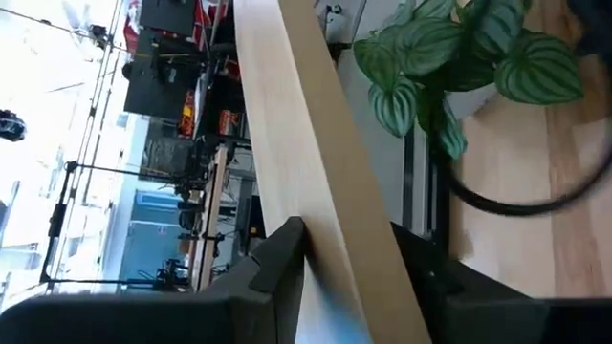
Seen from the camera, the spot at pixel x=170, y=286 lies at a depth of 228.5 cm.
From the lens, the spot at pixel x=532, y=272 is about 26.1 cm away.
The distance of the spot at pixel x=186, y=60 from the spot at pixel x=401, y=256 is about 254.2 cm.
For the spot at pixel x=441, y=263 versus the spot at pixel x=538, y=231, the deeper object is the spot at pixel x=538, y=231.
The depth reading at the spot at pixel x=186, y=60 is 227.7 cm.
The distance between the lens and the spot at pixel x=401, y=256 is 7.0 cm.
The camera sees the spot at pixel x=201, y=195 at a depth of 249.3 cm.
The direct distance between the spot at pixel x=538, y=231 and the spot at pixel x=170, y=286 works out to 248.8 cm.
